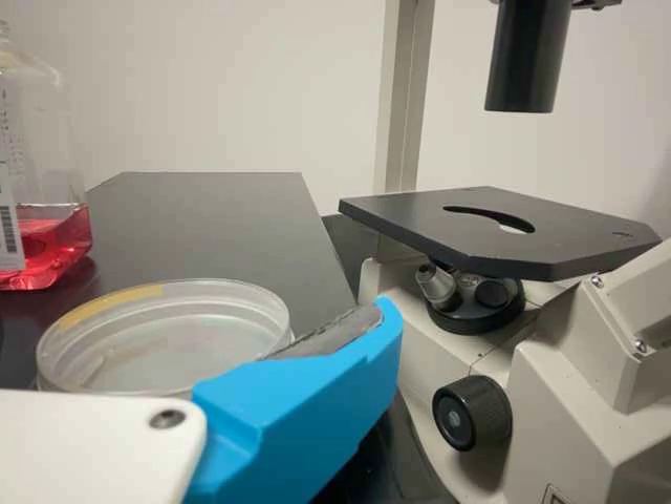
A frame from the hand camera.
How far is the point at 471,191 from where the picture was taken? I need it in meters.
~0.445m.
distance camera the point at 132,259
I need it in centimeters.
~31.6cm.
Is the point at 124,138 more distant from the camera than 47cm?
Yes.
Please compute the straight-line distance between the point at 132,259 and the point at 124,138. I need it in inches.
~27.8in.
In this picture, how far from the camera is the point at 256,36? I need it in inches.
~35.3in.
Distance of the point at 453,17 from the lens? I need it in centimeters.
~87.4cm.
